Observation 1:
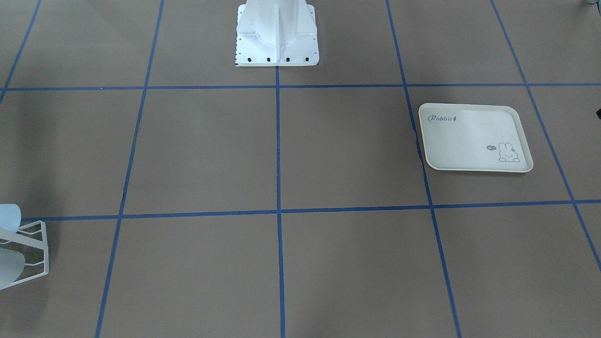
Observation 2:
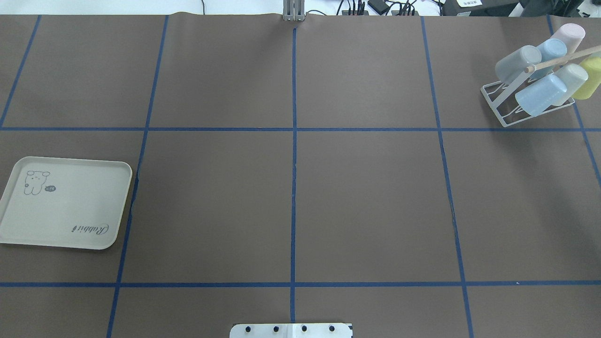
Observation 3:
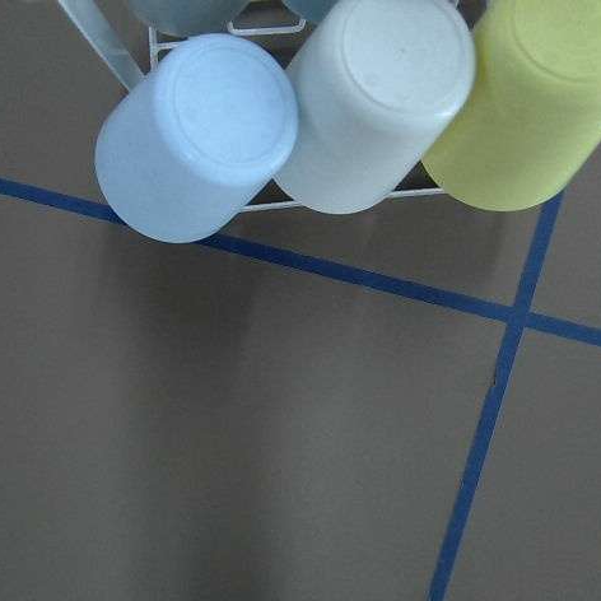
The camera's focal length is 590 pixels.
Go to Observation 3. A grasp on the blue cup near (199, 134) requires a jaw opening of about 60 mm.
